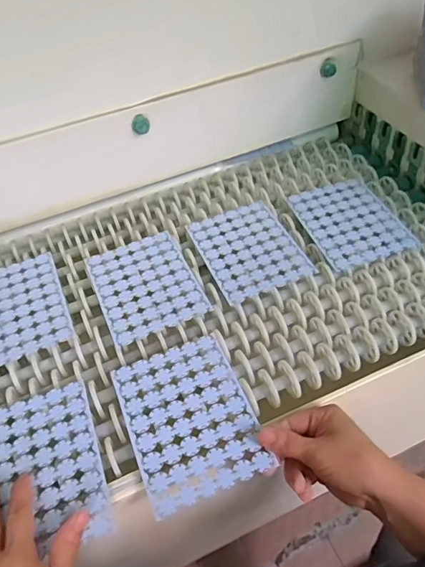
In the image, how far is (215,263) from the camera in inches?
23.15

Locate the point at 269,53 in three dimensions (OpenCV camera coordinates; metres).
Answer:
(0.086, -0.342, 0.703)

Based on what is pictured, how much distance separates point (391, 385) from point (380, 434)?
0.307 ft

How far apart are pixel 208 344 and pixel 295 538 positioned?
3.067 ft

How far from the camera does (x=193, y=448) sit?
427 mm

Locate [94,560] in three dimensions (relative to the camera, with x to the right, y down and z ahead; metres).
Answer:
(-0.145, 0.340, 0.570)

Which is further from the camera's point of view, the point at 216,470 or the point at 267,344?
the point at 267,344

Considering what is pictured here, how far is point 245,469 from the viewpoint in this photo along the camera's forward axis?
0.41m

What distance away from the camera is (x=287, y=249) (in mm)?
591

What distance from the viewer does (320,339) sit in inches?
20.41

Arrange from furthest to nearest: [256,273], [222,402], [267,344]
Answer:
[256,273], [267,344], [222,402]

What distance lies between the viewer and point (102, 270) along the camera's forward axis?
1.962ft

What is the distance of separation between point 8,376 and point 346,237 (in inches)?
17.13

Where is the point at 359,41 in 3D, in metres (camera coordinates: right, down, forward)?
(0.212, -0.347, 0.677)

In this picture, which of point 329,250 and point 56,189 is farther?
point 56,189

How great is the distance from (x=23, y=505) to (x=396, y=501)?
1.001 ft

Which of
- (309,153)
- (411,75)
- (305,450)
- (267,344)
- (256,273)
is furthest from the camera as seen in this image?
(309,153)

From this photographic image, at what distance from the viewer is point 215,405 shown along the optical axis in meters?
0.45

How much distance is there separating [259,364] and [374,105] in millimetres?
447

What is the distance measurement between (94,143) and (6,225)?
173 millimetres

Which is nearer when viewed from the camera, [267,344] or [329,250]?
[267,344]

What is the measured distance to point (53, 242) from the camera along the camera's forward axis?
663 millimetres

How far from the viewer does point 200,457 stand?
42.1 centimetres
